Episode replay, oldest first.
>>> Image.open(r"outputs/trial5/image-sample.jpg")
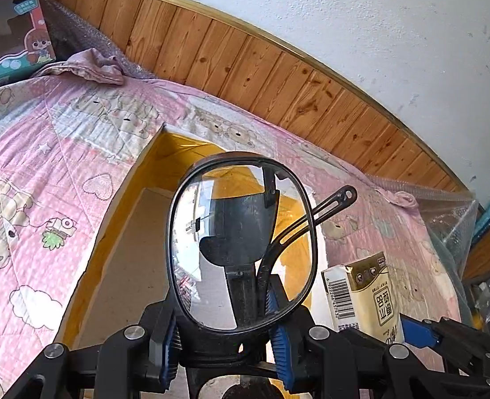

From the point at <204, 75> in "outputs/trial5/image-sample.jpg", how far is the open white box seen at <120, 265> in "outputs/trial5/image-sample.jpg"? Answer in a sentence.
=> It comes to 20.7 inches.
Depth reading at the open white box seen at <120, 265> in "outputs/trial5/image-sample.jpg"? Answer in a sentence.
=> It's 11.6 inches away.
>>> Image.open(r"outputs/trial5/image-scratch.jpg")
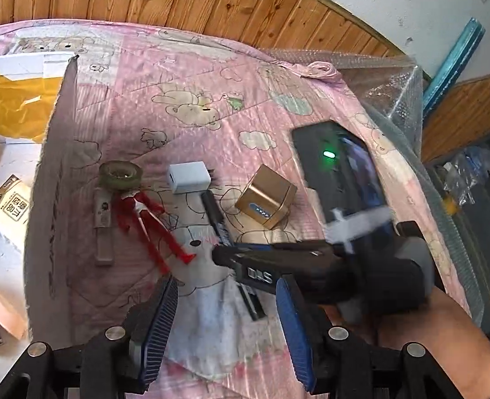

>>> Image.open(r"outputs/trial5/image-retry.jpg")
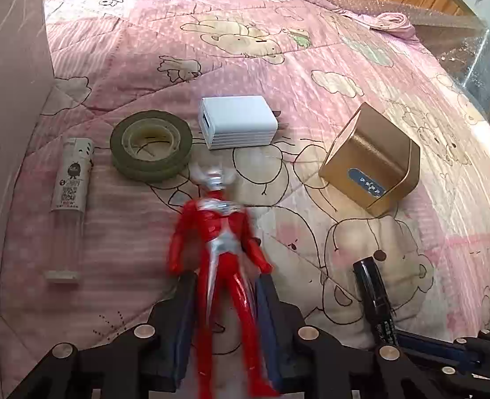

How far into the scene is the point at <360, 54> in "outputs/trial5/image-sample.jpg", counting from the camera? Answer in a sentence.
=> The point at <360, 54> in "outputs/trial5/image-sample.jpg" sits about 23.0 inches away.
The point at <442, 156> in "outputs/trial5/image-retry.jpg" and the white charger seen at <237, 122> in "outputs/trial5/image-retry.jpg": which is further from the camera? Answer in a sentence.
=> It's the point at <442, 156> in "outputs/trial5/image-retry.jpg".
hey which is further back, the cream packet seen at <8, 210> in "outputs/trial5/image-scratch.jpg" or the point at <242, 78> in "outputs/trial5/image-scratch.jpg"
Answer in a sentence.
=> The point at <242, 78> in "outputs/trial5/image-scratch.jpg" sits farther back.
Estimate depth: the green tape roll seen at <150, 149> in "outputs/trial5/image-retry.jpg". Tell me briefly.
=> 5.8 inches.
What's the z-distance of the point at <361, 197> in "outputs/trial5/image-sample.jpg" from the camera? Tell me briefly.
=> About 29.3 inches from the camera.
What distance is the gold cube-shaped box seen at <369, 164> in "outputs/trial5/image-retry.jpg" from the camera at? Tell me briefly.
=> Somewhere near 5.8 inches.
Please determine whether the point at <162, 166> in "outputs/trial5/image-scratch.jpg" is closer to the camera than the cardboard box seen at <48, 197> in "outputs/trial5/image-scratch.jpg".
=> no
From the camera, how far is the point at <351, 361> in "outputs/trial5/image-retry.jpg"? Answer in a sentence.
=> It's roughly 2.7 inches from the lens.
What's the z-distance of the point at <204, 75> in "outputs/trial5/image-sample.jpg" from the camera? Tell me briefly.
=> Maybe 25.1 inches.
